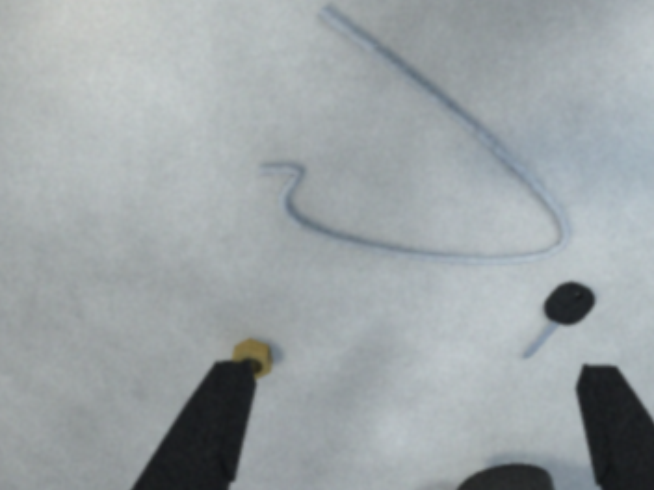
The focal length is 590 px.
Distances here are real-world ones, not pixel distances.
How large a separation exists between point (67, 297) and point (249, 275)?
0.356ft

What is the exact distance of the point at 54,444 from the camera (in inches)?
15.20

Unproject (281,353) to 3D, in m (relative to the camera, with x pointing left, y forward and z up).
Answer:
(0.025, 0.311, -0.058)

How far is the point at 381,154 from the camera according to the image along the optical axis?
24.1 centimetres

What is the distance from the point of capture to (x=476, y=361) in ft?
1.000

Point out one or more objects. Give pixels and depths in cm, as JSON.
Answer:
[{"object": "key", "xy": [562, 310], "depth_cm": 27.7}, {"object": "nut", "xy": [259, 351], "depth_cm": 30.0}]

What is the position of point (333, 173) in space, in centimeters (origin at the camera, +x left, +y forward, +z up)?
(-0.3, 24.8, 3.0)

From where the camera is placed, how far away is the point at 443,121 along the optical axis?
230mm

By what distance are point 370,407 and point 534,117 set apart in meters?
0.191

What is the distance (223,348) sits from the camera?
312mm

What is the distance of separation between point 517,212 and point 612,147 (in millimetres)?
52

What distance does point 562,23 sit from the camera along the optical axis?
0.661ft

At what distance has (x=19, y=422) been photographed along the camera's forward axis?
376 millimetres

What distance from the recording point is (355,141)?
0.239 m

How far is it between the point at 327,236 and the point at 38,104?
0.146m
